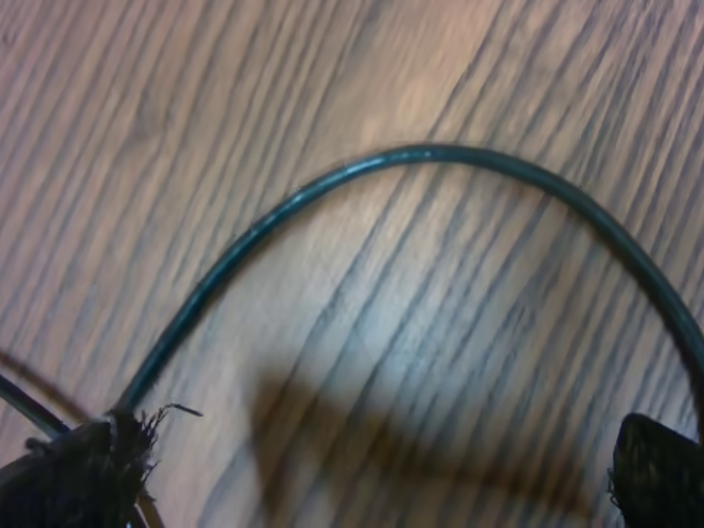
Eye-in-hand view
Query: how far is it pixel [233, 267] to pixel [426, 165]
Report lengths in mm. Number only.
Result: 63
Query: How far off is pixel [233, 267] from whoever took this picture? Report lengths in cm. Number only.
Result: 14.2
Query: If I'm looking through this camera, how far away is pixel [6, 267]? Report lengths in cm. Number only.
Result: 16.6
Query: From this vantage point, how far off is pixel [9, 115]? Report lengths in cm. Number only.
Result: 17.5
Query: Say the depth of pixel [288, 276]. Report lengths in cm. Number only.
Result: 13.7
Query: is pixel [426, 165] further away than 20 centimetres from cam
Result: Nope.
